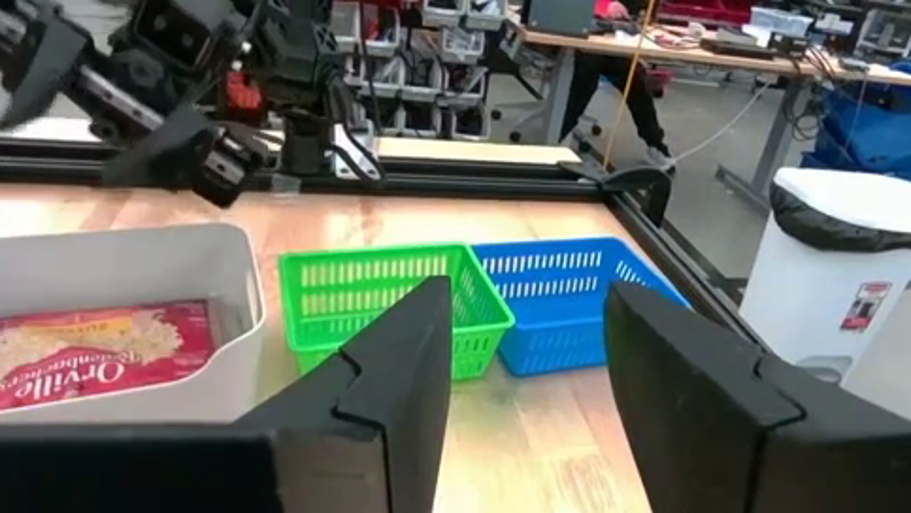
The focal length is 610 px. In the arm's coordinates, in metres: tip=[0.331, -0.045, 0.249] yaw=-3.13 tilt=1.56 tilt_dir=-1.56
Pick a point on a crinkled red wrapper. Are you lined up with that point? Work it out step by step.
Crinkled red wrapper: pixel (93, 363)
Where the gripper would land if lowered straight down: below the picture
Gap right in the picture ≈ -0.206 m
Gap up in the picture ≈ 0.195 m
Picture right, in the arm's axes = (cos(yaw), sin(yaw)) = (cos(-3.13), sin(-3.13)) = (-1.000, -0.012)
Picture up, in the arm's axes = (-sin(yaw), cos(yaw)) = (0.012, -1.000)
Move = gap right × picture right + gap up × picture up = -0.206 × (-1.000, -0.012) + 0.195 × (0.012, -1.000) = (0.208, -0.193) m
New position = tip + move = (0.331, -0.045) + (0.208, -0.193) = (0.539, -0.238) m
Length of the move = √(0.208² + (-0.193)²) = 0.284 m
Lined up (within 0.02 m)? 0.284 ≥ 0.02, so no
